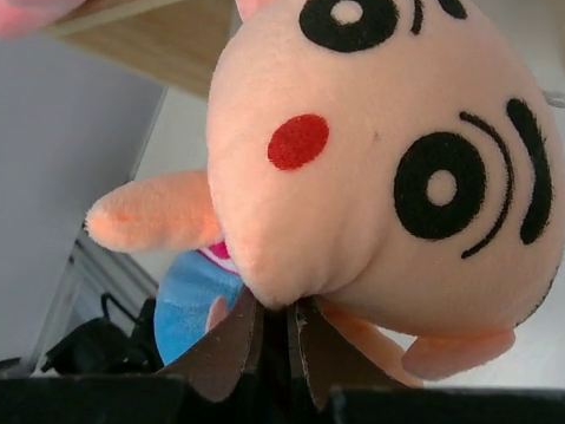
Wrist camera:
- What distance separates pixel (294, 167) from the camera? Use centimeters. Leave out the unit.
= 11.0
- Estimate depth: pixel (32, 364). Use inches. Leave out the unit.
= 30.1
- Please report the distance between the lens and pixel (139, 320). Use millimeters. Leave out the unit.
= 593
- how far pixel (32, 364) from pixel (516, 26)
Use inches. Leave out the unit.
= 32.6
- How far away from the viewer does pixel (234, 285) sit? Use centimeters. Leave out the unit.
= 14.1
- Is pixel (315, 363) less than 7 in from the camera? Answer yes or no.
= Yes
